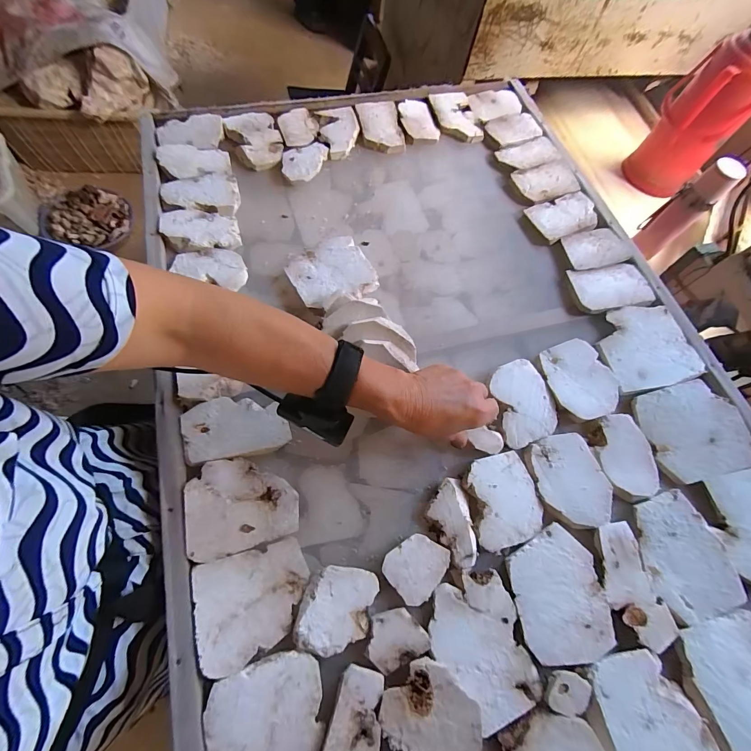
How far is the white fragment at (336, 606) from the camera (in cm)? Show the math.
Edge pixels: (349, 567), (323, 658)
Physical size ≈ 8.7 cm
Apparent size = √((349 − 323)² + (658 − 567)²) = 95 px
Focal length ≈ 360 px
Depth = focal length × physical size / apparent size = 360 × 8.7 / 95 = 33.0 cm
